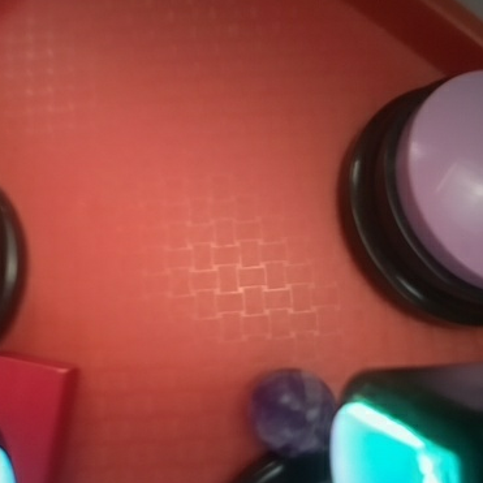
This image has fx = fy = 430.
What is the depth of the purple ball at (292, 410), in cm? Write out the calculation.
Real span ≈ 2.5 cm
Opposite edges: (281, 455), (302, 371)
Span in the image = √((302 - 281)² + (455 - 371)²) = 87 px
Distance from the camera = focal length · real span / span in the image = 430 · 2.5 / 87 = 12.4 cm
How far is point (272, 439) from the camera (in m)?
0.123
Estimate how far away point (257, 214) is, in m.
0.151
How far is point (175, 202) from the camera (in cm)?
15.2
